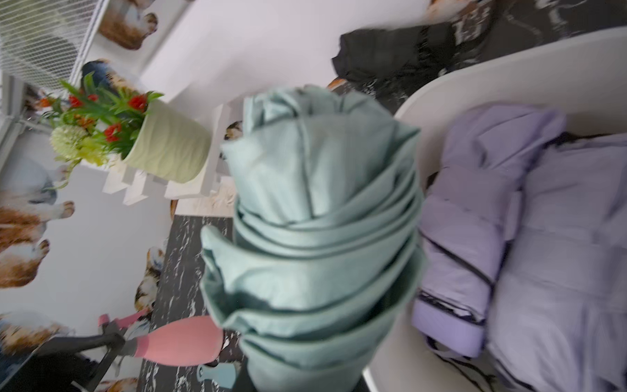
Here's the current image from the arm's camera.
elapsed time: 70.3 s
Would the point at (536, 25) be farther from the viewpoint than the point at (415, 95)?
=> Yes
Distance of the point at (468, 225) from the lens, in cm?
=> 18.0 centimetres
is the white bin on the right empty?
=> No, it has lavender bundles in it.
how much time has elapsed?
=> 70.3 s have elapsed.
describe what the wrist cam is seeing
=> A folded teal fabric bundle fills the middle of a tilted view, over a dark marbled surface. To the right is a white bin with lavender fabric bundles, and a black bundle lies near the top. On the left are a pot of flowers, a pink spray bottle and a wall with cat pictures.
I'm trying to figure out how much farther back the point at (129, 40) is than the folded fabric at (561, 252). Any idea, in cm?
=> 27.5 centimetres
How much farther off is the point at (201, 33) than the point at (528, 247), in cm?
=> 25.0 centimetres
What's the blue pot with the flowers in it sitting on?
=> The flower pot is pale yellow-green rather than blue, and it's on a small white slatted stand.
